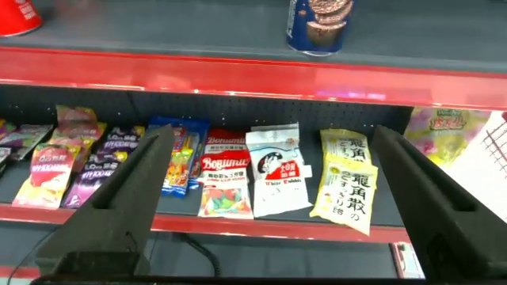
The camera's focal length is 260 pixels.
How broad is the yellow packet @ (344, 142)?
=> 12.7cm
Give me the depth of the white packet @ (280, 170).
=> 64.5cm
